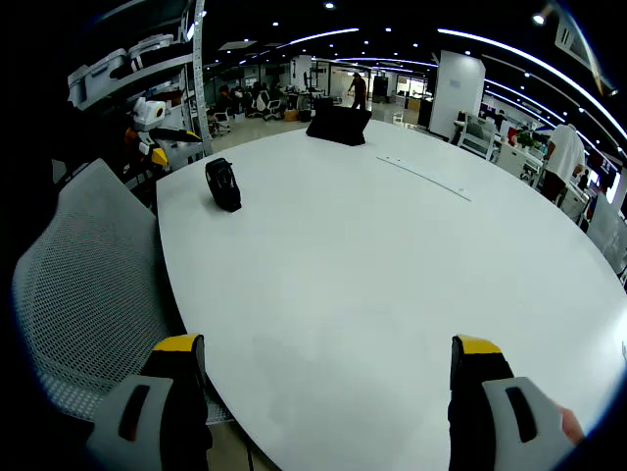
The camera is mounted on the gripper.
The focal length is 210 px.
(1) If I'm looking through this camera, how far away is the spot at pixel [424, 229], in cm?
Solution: Its depth is about 32.6 cm.
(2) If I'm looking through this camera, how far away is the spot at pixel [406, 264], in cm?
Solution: Its depth is about 26.9 cm.
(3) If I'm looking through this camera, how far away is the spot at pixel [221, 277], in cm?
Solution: Its depth is about 25.0 cm.
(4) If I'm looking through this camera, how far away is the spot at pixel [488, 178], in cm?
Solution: Its depth is about 55.4 cm.
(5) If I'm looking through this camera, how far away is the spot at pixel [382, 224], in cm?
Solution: Its depth is about 33.1 cm.
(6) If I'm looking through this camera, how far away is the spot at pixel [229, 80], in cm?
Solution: Its depth is about 420.0 cm.
